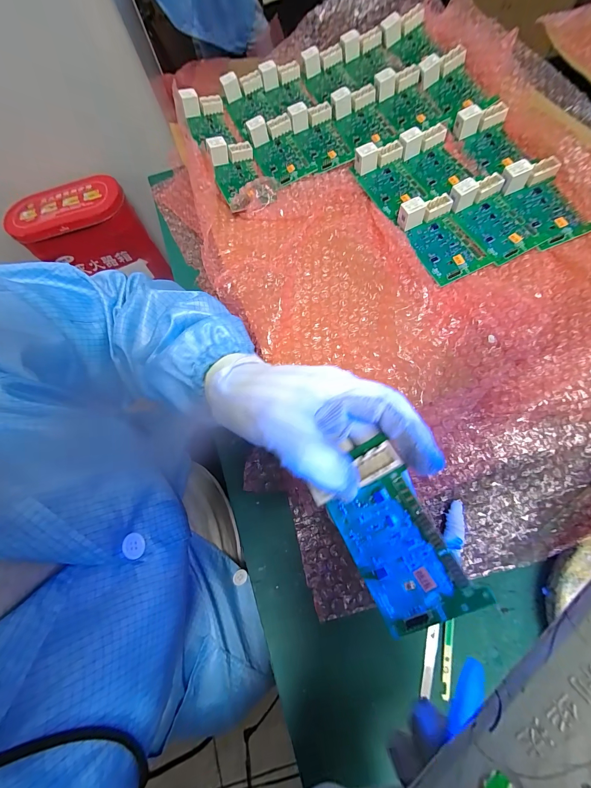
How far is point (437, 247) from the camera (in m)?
0.295
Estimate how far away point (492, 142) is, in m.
0.330
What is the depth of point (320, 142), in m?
0.360
